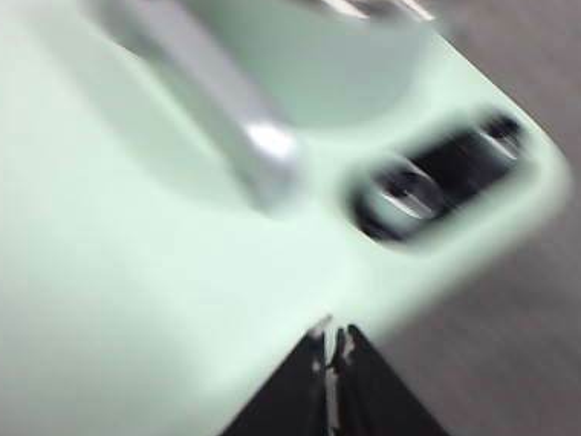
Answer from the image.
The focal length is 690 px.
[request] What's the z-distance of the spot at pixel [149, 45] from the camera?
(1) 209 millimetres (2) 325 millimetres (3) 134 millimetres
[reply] 2
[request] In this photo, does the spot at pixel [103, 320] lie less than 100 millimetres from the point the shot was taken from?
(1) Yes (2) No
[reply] 2
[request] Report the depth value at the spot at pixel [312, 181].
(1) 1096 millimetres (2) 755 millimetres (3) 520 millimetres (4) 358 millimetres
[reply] 4
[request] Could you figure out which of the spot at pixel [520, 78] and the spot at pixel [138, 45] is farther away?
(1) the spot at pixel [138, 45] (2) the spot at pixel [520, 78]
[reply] 2
